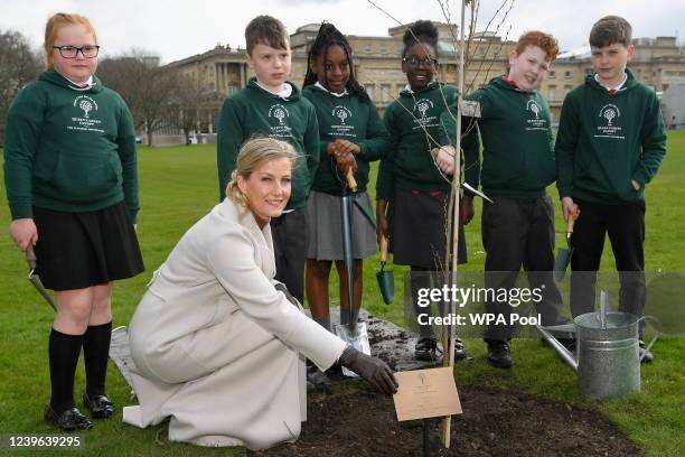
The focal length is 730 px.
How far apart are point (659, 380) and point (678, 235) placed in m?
6.11

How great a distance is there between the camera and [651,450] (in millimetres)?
3455

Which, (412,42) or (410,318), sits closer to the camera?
(412,42)

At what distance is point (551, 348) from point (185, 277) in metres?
2.78

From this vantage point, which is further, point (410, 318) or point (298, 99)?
point (410, 318)

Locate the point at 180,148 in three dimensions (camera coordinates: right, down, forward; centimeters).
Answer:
(-1336, -661, 6066)

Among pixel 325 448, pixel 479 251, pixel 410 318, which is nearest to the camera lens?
pixel 325 448

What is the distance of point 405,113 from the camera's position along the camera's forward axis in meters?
4.70

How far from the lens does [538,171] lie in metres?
4.61

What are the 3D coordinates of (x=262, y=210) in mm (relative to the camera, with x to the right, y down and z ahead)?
(-375, -87, 3441)

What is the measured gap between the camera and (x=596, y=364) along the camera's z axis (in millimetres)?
4059

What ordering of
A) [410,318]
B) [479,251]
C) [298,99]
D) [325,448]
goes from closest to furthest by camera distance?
1. [325,448]
2. [298,99]
3. [410,318]
4. [479,251]

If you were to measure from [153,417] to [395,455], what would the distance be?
49.3 inches

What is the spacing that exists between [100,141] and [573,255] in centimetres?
312

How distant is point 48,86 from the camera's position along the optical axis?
372 centimetres

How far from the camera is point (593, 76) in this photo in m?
4.74

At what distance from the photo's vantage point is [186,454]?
3463 millimetres

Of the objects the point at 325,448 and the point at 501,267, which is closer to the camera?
the point at 325,448

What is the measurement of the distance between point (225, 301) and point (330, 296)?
349 cm

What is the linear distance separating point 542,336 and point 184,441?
2.71 m

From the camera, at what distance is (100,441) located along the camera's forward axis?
3664 mm

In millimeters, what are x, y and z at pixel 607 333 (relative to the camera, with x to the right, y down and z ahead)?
(1438, 569, 3988)

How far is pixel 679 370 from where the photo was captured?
4.62m
